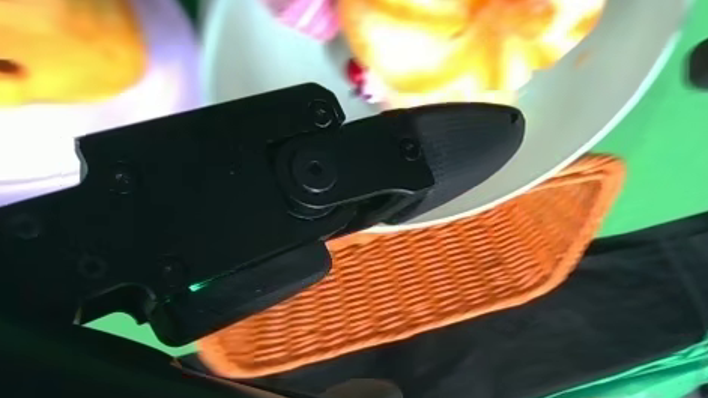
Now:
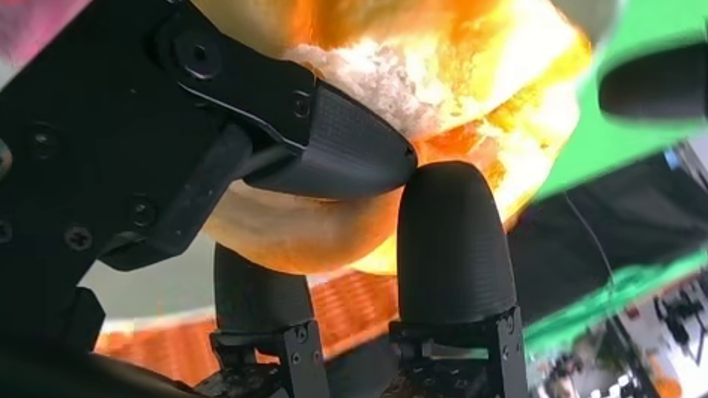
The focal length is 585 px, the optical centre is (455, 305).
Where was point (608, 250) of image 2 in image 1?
[707, 305]
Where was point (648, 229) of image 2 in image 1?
out of view
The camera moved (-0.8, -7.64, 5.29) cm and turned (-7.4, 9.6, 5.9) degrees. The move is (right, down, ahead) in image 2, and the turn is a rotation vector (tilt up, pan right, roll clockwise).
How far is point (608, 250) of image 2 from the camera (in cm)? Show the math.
Same point in image 1: (707, 305)
Lens distortion: small
Corrected for the turn = (707, 305) rotated by (7.4, -9.6, -5.9) degrees = (595, 211)
Disparity in y = 211 − 250 = -39 px
Pixels from centre = 211 − 305 = -94 px
Depth = (focal length × move down − pixels from centre × move ahead) / disparity = (585 × (-7.64) − (-94) × 5.29) / (-39) = (-4469.4 − (-497.26)) / (-39) = -3972.14 / (-39) = 101.8 cm
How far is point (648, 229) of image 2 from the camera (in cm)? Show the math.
Same point in image 1: out of view, so can't triangulate
Depth ≈ 107.0 cm
